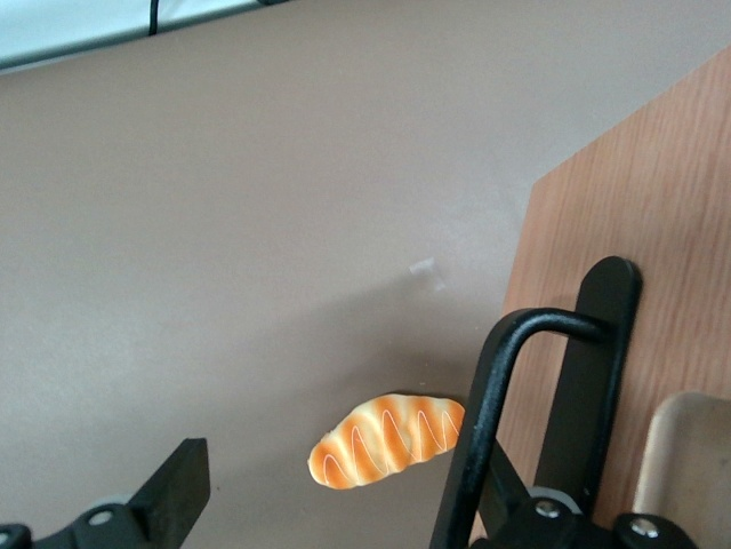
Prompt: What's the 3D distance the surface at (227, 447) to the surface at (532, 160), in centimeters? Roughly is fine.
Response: 37cm

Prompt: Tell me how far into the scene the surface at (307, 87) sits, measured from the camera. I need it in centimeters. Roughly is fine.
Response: 40cm

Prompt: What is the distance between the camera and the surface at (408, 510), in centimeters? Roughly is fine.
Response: 38cm

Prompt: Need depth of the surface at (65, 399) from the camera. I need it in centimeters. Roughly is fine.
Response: 36cm

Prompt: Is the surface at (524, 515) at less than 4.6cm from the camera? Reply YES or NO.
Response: NO

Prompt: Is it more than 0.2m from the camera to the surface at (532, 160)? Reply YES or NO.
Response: YES

